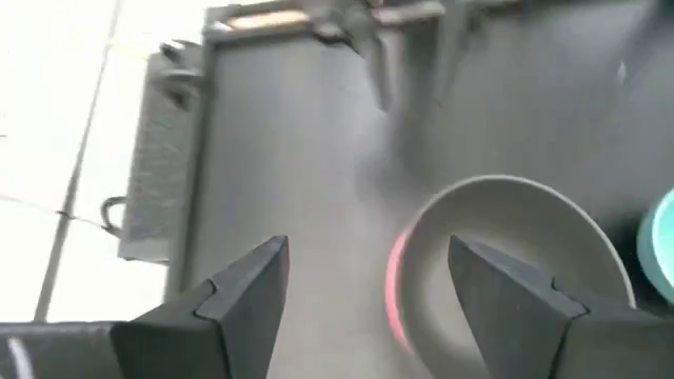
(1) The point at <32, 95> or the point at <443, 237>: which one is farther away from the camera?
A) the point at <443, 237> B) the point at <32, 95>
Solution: B
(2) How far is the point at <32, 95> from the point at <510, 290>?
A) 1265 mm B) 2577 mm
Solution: B
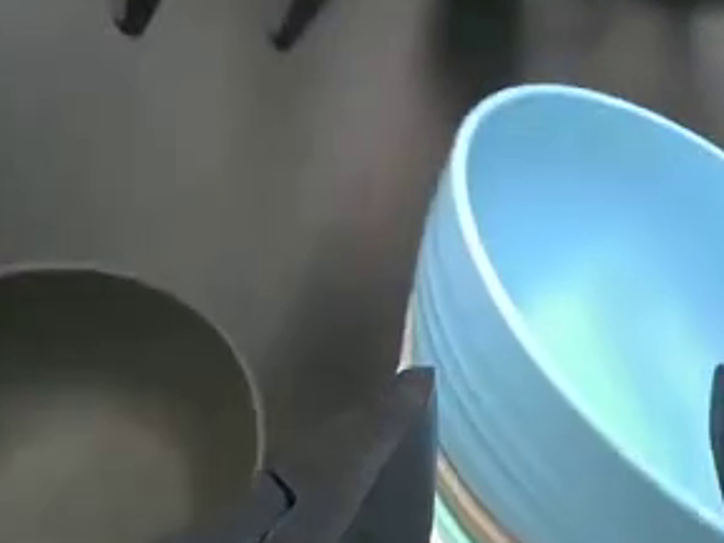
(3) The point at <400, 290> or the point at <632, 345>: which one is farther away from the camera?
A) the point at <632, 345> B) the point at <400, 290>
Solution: B
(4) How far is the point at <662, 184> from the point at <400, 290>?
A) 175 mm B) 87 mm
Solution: A
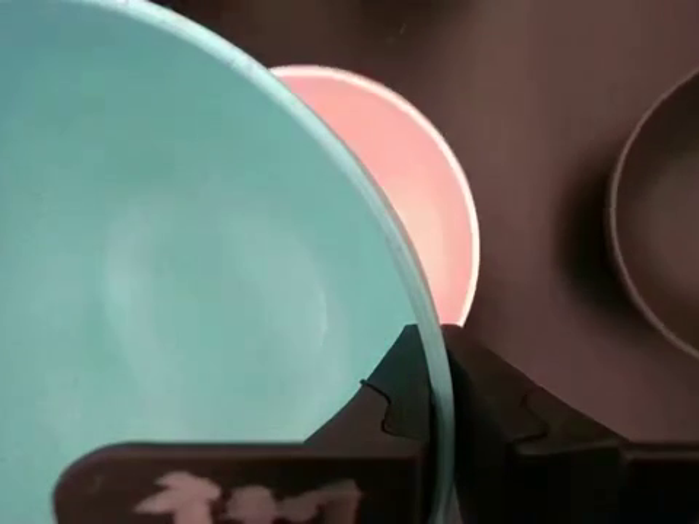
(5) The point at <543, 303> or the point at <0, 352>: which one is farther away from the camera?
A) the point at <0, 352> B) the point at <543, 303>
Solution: B
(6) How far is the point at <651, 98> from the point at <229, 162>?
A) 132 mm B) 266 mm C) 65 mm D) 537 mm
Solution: B
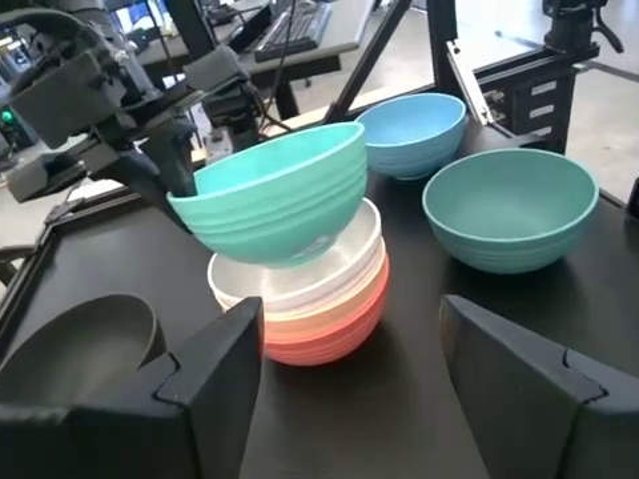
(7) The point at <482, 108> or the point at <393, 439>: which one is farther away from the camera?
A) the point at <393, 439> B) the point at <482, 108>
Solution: B
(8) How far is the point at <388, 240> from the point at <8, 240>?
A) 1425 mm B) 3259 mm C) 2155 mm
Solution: B
